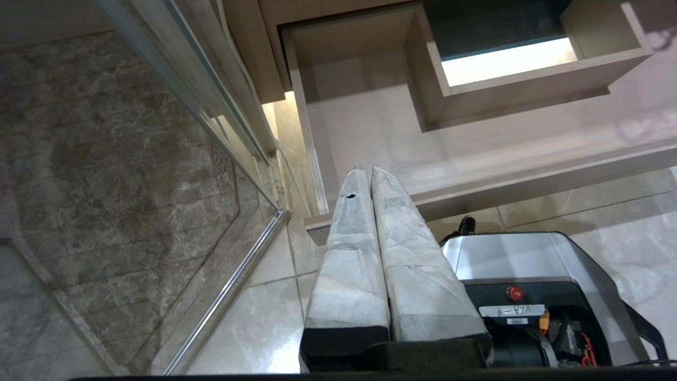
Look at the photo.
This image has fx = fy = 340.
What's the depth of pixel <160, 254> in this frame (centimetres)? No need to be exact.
I'd estimate 86 cm.

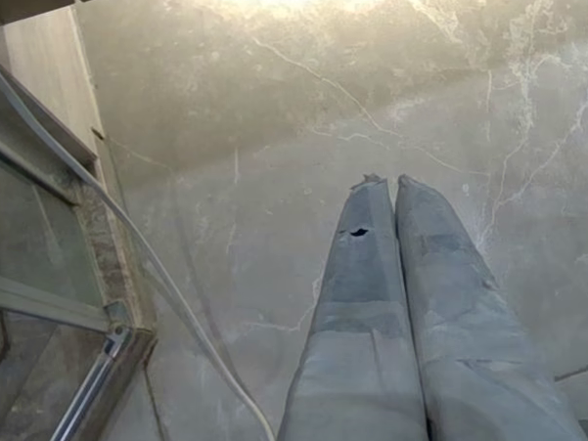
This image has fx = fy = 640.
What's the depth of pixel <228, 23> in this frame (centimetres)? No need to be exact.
I'd estimate 72 cm.

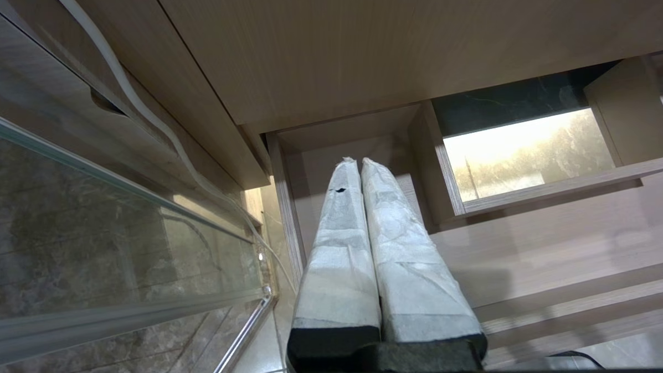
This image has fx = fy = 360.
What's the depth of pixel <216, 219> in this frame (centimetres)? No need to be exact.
I'd estimate 58 cm.

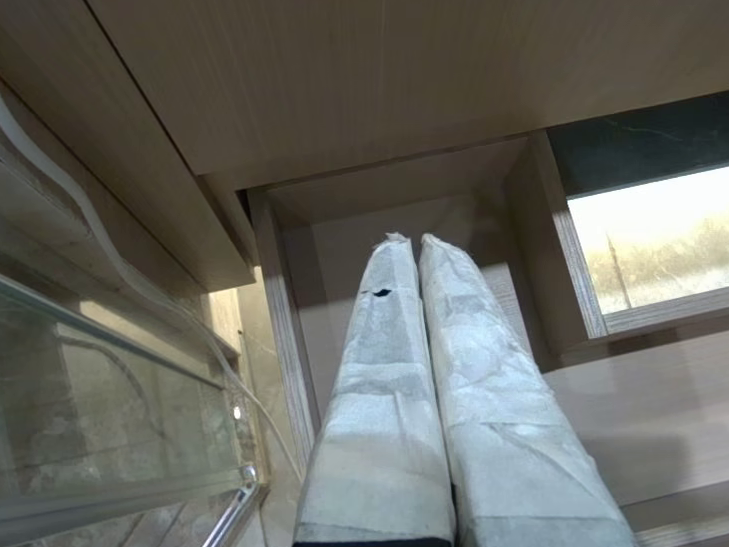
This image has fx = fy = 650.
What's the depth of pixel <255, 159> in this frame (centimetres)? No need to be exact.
I'd estimate 46 cm.

